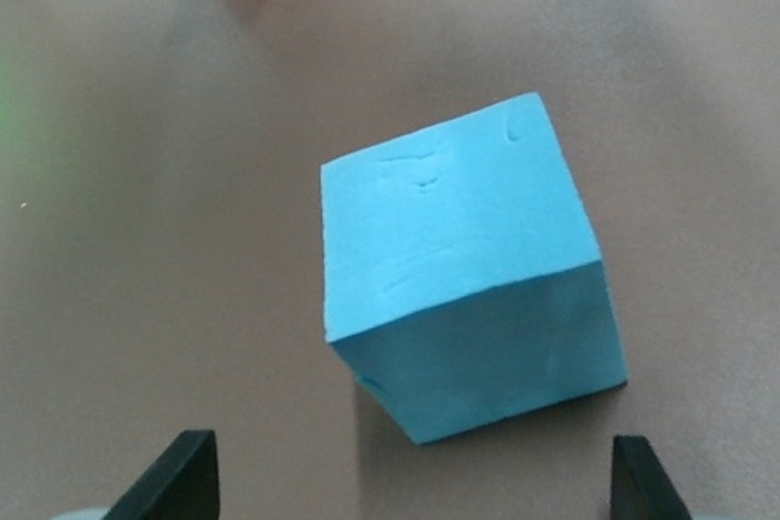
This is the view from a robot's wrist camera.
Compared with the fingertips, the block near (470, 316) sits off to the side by 1.2 centimeters to the right.
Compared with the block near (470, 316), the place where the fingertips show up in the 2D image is lower.
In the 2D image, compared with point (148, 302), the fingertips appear lower.
